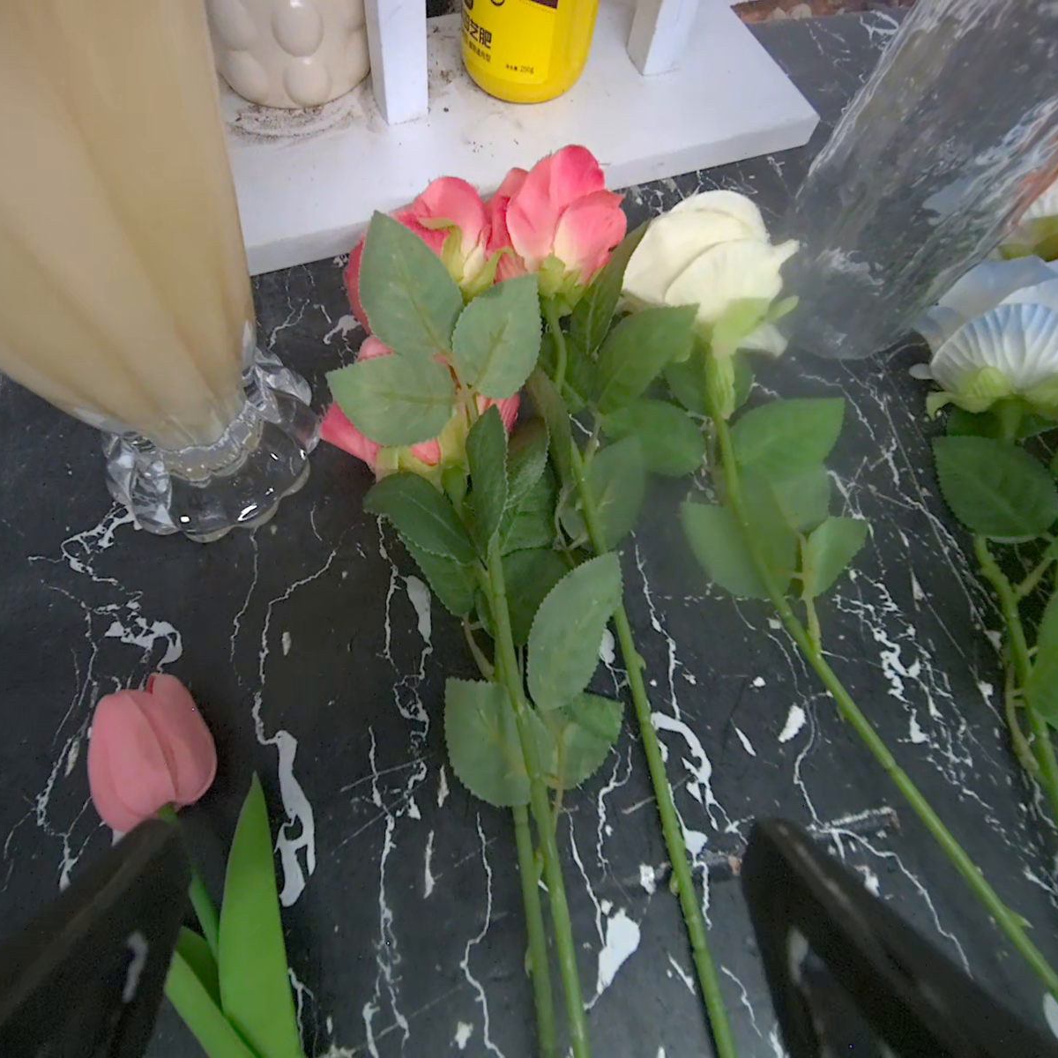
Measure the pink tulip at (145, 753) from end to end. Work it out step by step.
Physical size ≈ 3.8 cm
Edge pixels: (117, 691), (168, 804)
Size in the image = √((168 − 117)² + (804 − 691)²) = 124 px
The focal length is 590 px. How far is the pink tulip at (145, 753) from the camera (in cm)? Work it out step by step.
Distance = focal length × physical size ÷ size in the image = 590 × 3.8 ÷ 124 = 18.1 cm
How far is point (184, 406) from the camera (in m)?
0.20
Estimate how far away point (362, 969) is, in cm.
19.2
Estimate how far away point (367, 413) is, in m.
0.23
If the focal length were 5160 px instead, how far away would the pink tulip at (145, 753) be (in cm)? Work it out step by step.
Distance = focal length × physical size ÷ size in the image = 5160 × 3.8 ÷ 124 = 158.1 cm
